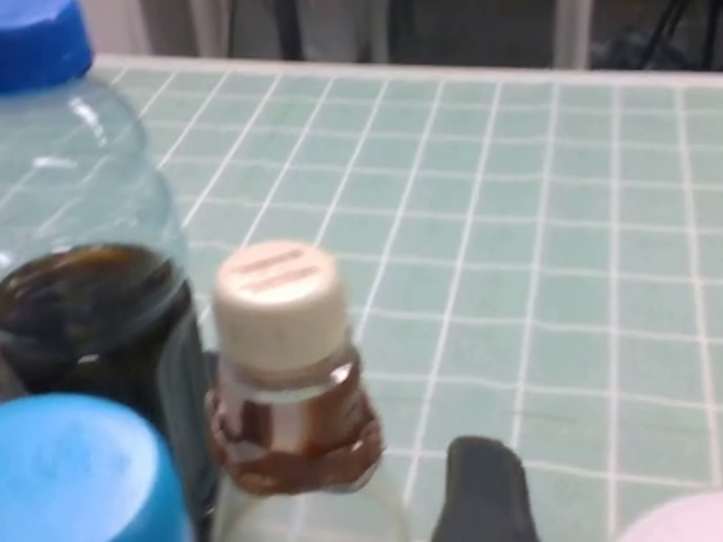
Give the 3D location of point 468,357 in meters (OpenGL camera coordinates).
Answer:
(0.047, -0.038, -0.454)

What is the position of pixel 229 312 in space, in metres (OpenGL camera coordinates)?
(-0.030, -0.010, -0.234)

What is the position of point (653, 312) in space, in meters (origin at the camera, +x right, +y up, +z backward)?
(0.134, -0.019, -0.474)

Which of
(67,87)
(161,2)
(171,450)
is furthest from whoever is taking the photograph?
(161,2)

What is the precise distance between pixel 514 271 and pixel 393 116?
0.603 feet

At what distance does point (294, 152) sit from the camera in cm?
62.0

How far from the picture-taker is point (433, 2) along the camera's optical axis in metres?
2.810

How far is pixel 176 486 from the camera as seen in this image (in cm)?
11.5

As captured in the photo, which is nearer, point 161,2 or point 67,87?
point 67,87

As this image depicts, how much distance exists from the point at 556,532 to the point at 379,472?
126 millimetres

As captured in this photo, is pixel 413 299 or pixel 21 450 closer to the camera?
pixel 21 450

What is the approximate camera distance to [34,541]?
0.336 ft

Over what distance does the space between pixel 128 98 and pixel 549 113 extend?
279 millimetres

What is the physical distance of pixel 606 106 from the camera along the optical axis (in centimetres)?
64.7

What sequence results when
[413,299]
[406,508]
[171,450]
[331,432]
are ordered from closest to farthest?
[331,432] → [171,450] → [406,508] → [413,299]

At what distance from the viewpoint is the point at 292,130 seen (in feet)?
2.111

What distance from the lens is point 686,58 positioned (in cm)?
231.3

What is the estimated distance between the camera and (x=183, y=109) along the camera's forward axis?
67.5 cm

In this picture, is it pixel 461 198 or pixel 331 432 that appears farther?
pixel 461 198

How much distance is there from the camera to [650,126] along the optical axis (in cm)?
62.1

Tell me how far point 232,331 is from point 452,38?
246.5 centimetres

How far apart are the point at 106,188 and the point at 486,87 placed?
1.380 ft

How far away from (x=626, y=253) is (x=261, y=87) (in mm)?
294
